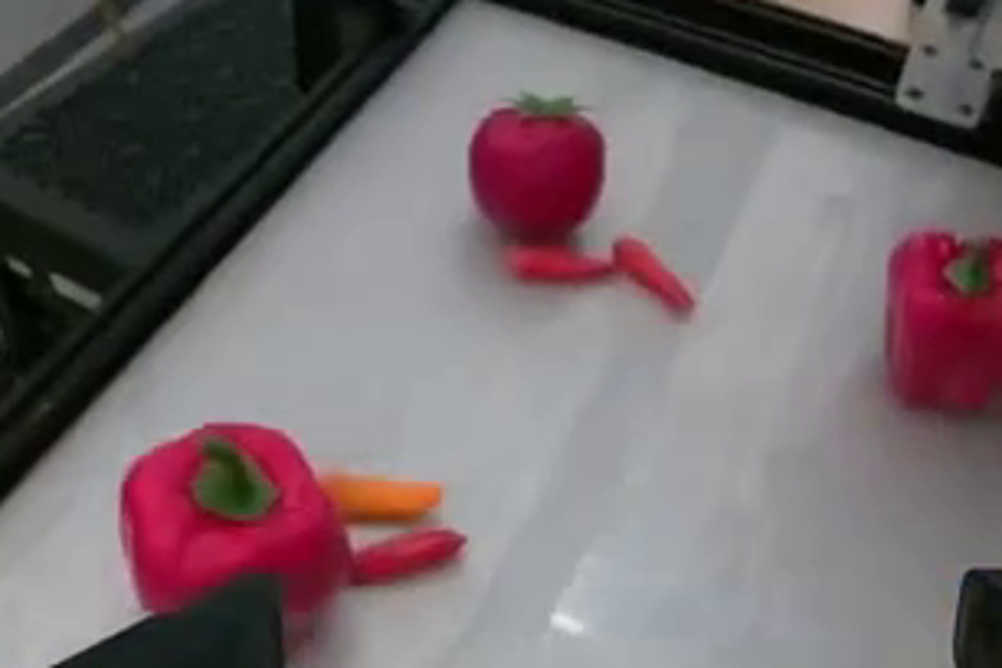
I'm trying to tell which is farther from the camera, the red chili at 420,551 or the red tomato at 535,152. the red tomato
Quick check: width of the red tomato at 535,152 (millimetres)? 65 mm
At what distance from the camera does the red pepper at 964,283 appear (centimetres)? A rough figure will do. 46 cm
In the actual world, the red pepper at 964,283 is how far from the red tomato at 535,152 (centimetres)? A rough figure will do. 20 cm
